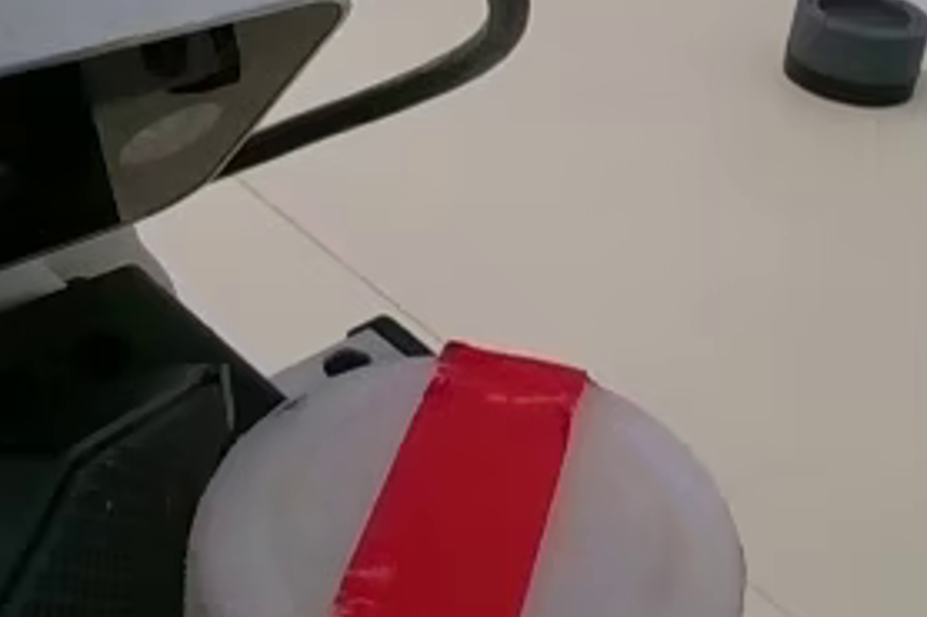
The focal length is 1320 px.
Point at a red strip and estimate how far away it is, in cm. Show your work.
Position in the image: (445, 558)
Edges: (384, 484), (543, 536)
Span in the image = √((543 - 384)² + (536 - 484)²) = 167 px
Actual span ≈ 1.2 cm
Depth = focal length × actual span / span in the image = 1320 × 1.2 / 167 = 9.5 cm
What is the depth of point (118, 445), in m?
0.079
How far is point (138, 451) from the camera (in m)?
0.080
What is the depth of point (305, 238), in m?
0.459
